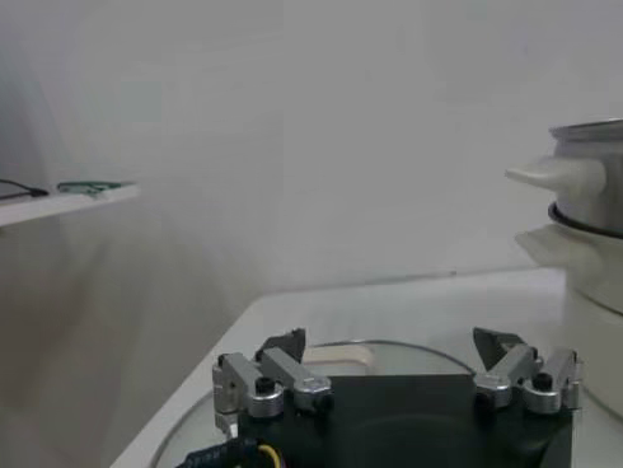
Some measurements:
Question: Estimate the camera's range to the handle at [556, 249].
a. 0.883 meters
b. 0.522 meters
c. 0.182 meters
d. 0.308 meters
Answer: d. 0.308 meters

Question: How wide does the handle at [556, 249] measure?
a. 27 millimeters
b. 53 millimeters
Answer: a. 27 millimeters

